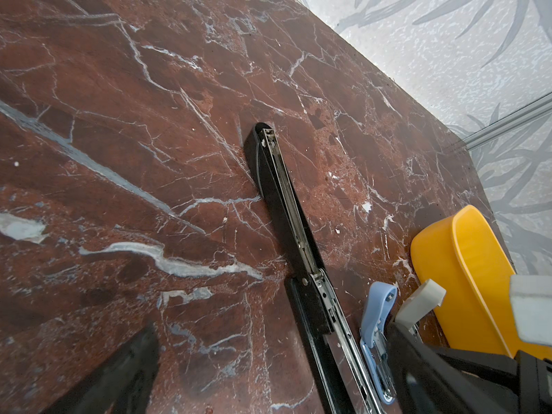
**Question:** I need to center on the yellow tray near (x=458, y=256). Shift left or right?
**Answer:** Right.

**Question:** Is the yellow tray near (x=458, y=256) still farther away than 3 inches along the line the tool tip is pointing? (yes/no)
**Answer:** Yes.

